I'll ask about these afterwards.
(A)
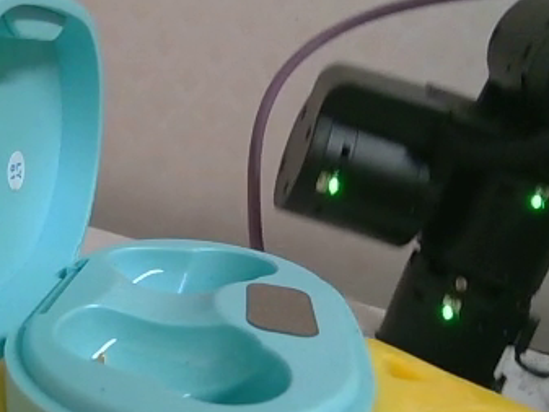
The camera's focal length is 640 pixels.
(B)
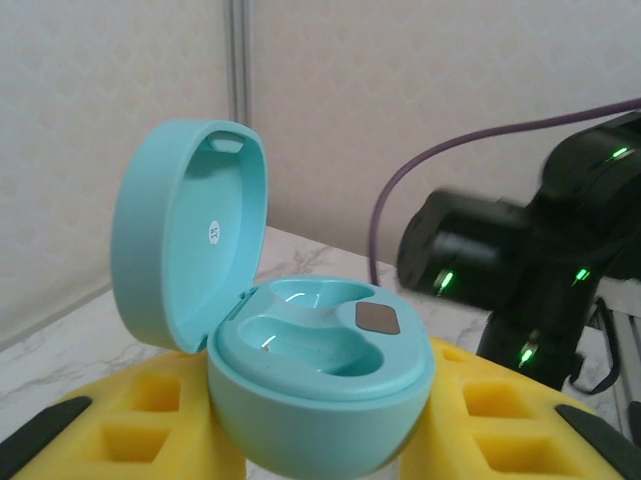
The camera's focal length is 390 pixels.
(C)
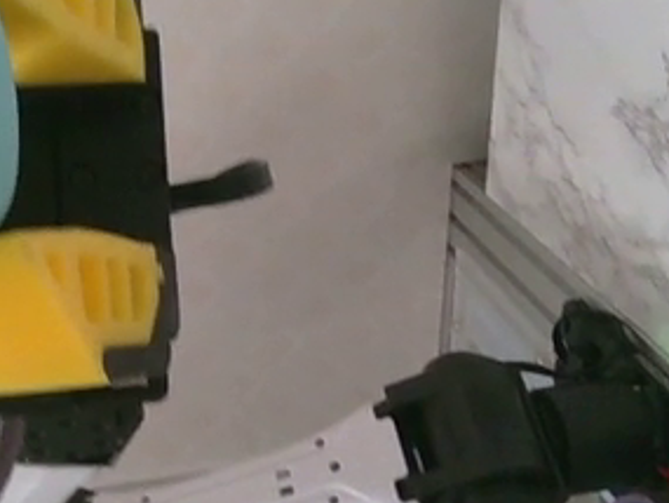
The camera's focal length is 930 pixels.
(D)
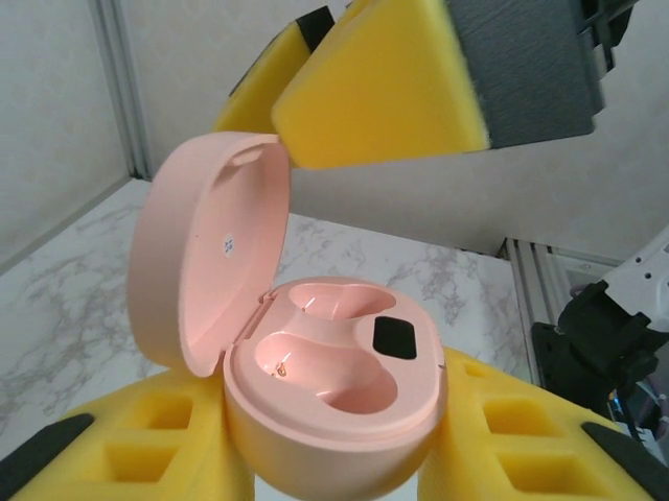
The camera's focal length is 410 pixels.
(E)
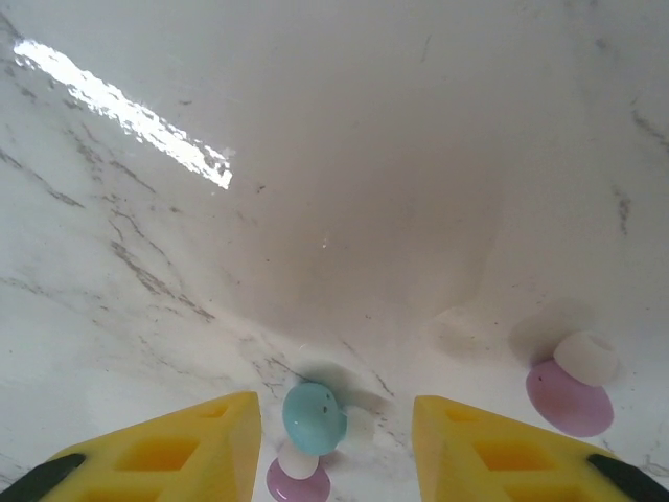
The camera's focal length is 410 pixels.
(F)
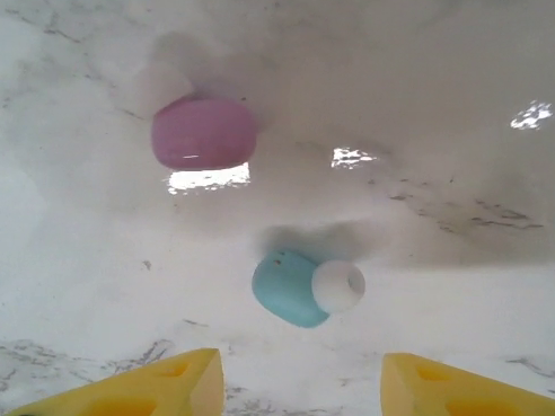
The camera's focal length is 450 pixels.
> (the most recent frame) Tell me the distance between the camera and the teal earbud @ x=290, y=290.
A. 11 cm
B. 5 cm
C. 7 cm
A
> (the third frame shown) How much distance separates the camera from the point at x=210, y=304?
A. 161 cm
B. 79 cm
B
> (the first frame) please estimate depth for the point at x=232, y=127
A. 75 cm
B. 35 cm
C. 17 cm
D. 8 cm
A
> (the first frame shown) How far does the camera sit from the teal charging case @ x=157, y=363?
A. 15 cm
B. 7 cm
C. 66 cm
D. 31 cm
B
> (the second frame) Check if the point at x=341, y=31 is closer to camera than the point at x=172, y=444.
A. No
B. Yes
A
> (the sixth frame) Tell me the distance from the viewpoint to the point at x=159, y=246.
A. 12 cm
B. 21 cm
A
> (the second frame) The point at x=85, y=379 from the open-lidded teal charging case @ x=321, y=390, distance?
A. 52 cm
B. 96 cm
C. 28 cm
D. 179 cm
A
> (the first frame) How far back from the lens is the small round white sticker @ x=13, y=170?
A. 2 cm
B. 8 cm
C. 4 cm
B
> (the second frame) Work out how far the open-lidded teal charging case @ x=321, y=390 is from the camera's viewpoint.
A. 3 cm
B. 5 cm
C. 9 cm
B
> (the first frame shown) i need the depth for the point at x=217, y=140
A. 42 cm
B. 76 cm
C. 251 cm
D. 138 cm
B
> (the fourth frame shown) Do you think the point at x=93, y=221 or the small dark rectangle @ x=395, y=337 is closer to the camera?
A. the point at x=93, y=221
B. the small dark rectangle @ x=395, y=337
B
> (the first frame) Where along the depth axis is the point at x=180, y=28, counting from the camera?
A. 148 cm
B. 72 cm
B
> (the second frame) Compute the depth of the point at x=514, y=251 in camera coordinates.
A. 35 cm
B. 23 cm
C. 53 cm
B
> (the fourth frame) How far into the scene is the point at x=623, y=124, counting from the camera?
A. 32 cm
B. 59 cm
B
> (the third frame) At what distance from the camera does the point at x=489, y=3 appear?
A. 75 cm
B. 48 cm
A
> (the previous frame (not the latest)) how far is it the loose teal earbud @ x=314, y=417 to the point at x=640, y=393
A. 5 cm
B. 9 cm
B
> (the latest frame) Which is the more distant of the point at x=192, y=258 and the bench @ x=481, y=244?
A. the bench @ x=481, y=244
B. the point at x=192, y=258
B
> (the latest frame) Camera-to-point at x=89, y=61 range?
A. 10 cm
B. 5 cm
A
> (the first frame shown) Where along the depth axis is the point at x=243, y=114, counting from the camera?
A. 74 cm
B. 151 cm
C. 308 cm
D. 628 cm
A
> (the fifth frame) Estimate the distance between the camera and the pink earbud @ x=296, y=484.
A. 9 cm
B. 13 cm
B
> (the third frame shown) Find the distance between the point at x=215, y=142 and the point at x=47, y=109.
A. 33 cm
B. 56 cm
B
